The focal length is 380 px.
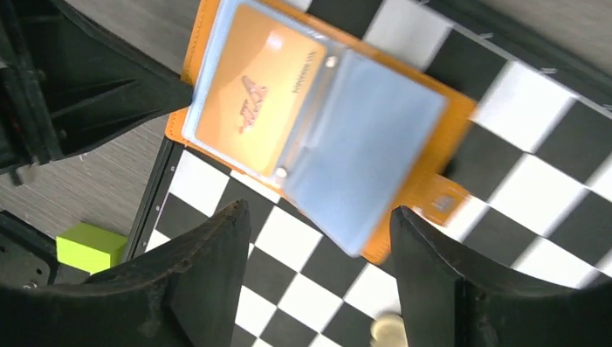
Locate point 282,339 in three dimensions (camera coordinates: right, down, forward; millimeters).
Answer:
(-17, 123, 283)

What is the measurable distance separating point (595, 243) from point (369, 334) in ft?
0.492

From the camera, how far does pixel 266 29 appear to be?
205 mm

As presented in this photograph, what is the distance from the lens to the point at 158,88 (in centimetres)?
21.3

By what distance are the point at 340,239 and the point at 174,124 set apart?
128mm

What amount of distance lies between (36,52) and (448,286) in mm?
176

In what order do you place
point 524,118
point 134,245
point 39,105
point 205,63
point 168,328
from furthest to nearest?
point 134,245
point 205,63
point 524,118
point 39,105
point 168,328

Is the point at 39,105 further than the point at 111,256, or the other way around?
the point at 111,256

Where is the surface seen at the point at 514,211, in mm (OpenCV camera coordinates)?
(118, 21, 206)

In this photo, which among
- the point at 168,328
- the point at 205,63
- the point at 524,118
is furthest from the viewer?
the point at 205,63

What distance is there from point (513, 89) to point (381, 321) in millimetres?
164

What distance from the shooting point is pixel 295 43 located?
203 millimetres

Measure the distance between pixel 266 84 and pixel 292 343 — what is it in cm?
18.9

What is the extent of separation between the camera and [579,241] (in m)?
0.201

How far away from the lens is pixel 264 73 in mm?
213

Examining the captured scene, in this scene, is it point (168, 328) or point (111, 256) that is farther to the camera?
point (111, 256)

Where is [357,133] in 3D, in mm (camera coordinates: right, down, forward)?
(27, -21, 198)

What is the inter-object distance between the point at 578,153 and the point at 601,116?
0.021 m

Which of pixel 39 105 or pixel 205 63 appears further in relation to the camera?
pixel 205 63

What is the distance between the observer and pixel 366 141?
0.194 m

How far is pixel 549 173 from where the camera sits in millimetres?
195

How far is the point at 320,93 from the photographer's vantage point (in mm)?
209

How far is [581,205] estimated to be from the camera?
0.641ft
